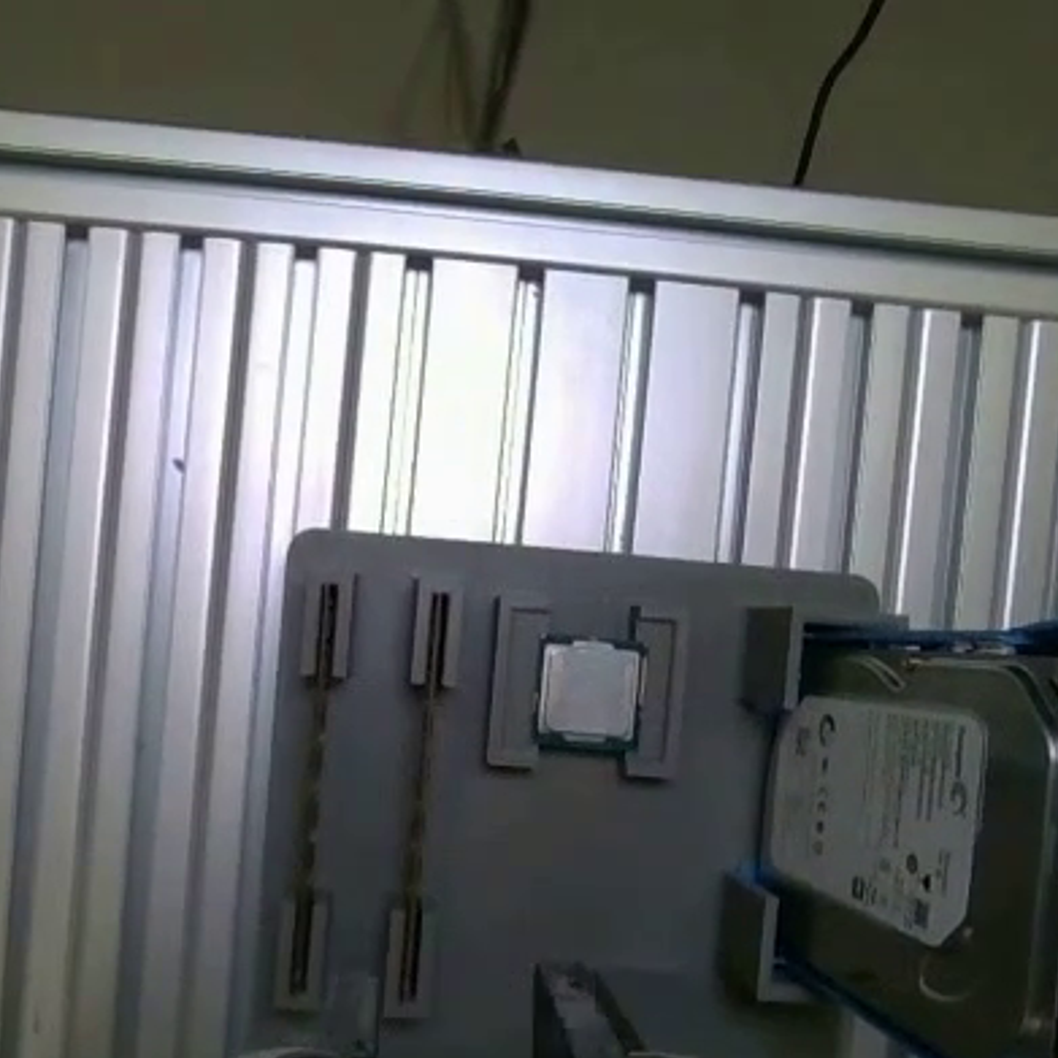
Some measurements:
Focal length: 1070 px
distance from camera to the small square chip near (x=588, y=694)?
35.5 cm

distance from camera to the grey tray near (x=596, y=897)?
36.8 cm

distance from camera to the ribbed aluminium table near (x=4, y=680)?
37.1 cm

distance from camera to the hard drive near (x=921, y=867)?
27.0 cm

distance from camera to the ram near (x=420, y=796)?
36.4 cm

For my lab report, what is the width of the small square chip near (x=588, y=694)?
3.4 cm

